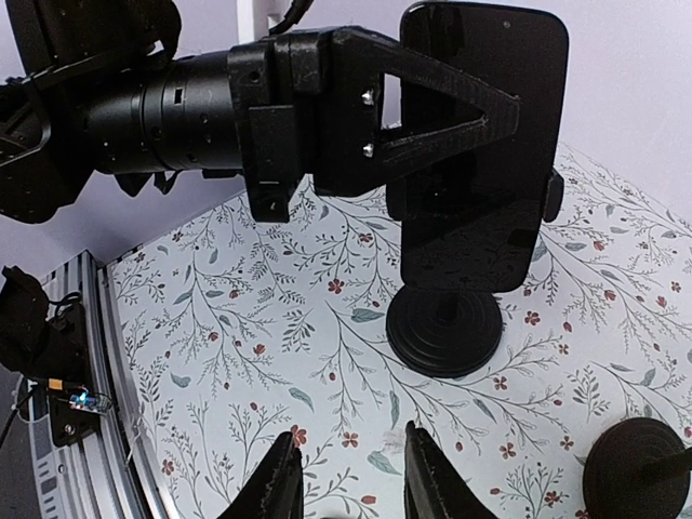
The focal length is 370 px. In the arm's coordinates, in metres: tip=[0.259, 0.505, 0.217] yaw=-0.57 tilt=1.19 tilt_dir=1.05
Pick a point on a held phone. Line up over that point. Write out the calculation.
Held phone: at (476, 222)
Spot straight below the gripper: (384, 502)
Error right in the picture ≈ 0.059 m
Error up in the picture ≈ 0.101 m
Picture right, in the arm's axes = (cos(yaw), sin(yaw)) = (cos(-0.57), sin(-0.57)) = (0.842, -0.540)
Picture up, in the arm's axes = (-sin(yaw), cos(yaw)) = (0.540, 0.842)
Move = error right * picture right + error up * picture up = 0.059 * (0.842, -0.540) + 0.101 * (0.540, 0.842) = (0.104, 0.053) m
Goal = tip + move = (0.259, 0.505) + (0.104, 0.053) = (0.363, 0.558) m
Length of the move = sqrt(0.104^2 + 0.053^2) = 0.117 m
Lined up before moving (within 0.02 m)? 0.117 >= 0.02, so no
